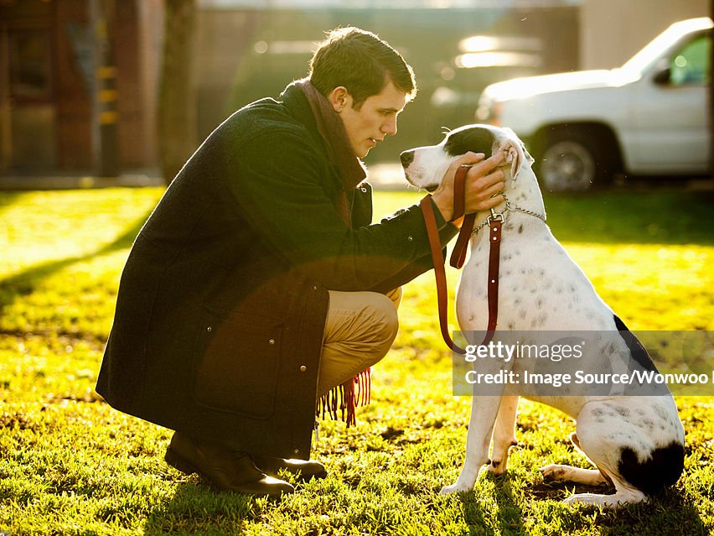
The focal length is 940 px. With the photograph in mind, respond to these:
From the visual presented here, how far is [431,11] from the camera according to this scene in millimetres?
23994

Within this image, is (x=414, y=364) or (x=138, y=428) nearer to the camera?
(x=138, y=428)

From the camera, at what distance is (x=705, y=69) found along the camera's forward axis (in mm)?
12194

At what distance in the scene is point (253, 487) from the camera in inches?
139

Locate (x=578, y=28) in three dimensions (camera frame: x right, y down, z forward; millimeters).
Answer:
(5442, -5864, 22996)

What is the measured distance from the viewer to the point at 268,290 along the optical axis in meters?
3.40

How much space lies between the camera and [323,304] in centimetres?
343

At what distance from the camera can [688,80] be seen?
12150mm

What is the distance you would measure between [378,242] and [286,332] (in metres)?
0.47

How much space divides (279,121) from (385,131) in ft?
1.44

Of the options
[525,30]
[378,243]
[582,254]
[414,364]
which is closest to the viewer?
[378,243]

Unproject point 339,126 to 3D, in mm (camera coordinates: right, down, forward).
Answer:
(-65, -539, 3575)

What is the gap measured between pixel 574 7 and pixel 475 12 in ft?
8.48

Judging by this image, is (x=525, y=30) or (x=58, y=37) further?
(x=525, y=30)

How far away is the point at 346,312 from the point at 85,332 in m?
3.38

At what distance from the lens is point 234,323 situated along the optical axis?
3383 mm

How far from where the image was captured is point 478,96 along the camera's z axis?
1777 centimetres

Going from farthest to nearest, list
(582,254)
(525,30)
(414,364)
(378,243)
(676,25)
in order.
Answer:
1. (525,30)
2. (676,25)
3. (582,254)
4. (414,364)
5. (378,243)

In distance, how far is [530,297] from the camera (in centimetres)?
347

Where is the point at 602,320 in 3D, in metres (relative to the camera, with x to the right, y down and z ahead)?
(0.90, 0.19, 3.42)

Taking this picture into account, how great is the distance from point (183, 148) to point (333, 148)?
9805 mm

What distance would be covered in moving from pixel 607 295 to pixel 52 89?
1577 centimetres

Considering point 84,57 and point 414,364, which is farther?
point 84,57
